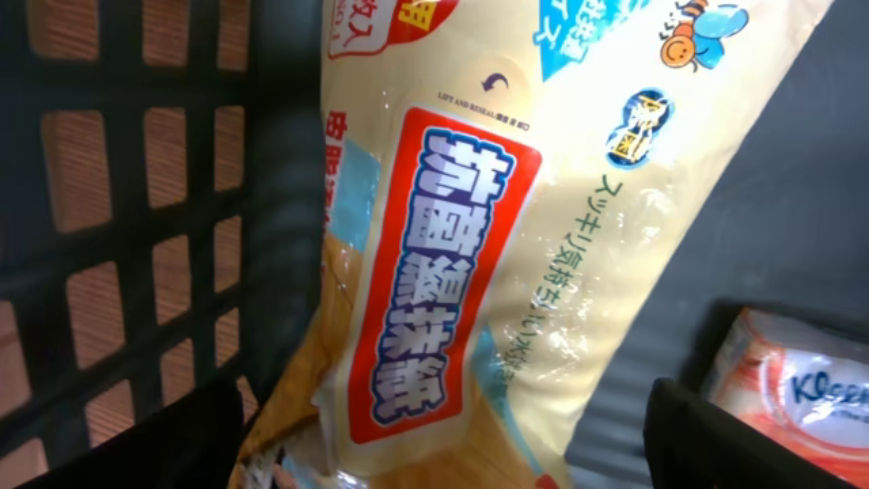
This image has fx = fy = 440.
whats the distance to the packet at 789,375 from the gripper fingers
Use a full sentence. The packet at 789,375 sits 11.3 cm from the gripper's fingertips.
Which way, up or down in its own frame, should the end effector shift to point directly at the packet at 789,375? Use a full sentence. In the gripper frame, pointing straight at the packet at 789,375 requires the gripper to move down.
